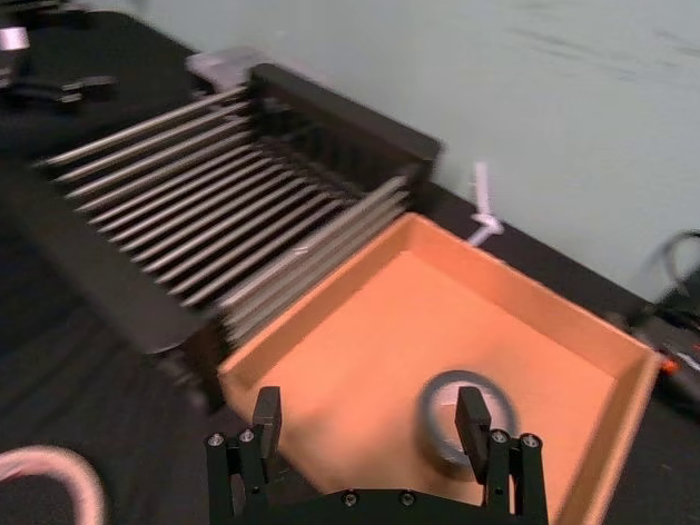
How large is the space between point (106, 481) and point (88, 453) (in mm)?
22

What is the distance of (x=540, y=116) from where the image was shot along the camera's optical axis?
35.7cm

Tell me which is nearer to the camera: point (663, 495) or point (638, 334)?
point (663, 495)

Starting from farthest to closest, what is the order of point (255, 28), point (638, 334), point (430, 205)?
point (255, 28)
point (430, 205)
point (638, 334)

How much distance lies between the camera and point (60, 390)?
11.00 inches

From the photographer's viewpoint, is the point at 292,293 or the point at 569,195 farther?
the point at 569,195

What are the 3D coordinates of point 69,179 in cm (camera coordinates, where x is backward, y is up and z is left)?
(-32.9, 6.2, 21.0)

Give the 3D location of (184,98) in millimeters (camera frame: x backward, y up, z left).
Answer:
(-551, 206, 208)

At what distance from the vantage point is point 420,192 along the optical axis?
347 mm

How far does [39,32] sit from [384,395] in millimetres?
759

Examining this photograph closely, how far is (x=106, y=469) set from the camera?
9.77 inches

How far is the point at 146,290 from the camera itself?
0.756 feet

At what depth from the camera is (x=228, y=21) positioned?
0.573m

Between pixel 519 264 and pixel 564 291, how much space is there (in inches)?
1.71

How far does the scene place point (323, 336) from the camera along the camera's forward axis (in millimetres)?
318

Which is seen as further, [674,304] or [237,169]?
[237,169]

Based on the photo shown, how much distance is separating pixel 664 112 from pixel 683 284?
131 millimetres

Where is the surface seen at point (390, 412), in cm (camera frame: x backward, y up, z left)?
(-28.1, -9.7, -2.6)

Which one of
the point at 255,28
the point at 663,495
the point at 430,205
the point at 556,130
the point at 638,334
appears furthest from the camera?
the point at 255,28

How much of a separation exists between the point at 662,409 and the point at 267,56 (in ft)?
1.747

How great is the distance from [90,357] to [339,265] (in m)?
0.182

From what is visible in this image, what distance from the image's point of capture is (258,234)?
0.374m

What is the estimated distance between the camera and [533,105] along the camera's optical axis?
1.168 ft
